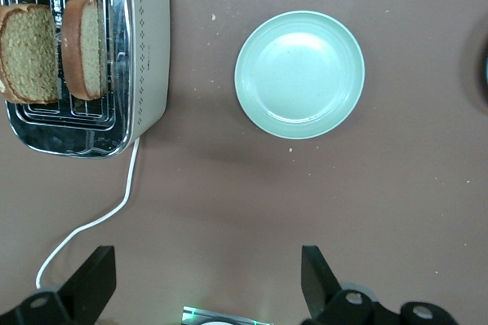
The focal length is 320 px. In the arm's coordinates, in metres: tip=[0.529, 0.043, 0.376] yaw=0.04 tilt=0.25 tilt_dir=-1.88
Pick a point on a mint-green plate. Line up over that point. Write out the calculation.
Mint-green plate: pixel (300, 72)
Going straight down, the gripper lands at: (242, 100)
Error right in the image ≈ 0.094 m
Error up in the image ≈ 0.041 m
Image right, in the arm's axes = (cos(yaw), sin(yaw)) = (cos(0.04), sin(0.04)) = (0.999, 0.040)
Image up, in the arm's axes = (-sin(yaw), cos(yaw)) = (-0.040, 0.999)
Move = error right * image right + error up * image up = 0.094 * (0.999, 0.040) + 0.041 * (-0.040, 0.999) = (0.092, 0.045) m
Goal = tip + move = (0.529, 0.043) + (0.092, 0.045) = (0.621, 0.088) m
Length of the move = sqrt(0.092^2 + 0.045^2) = 0.102 m
Lined up already (within 0.02 m)? 0.102 >= 0.02, so no
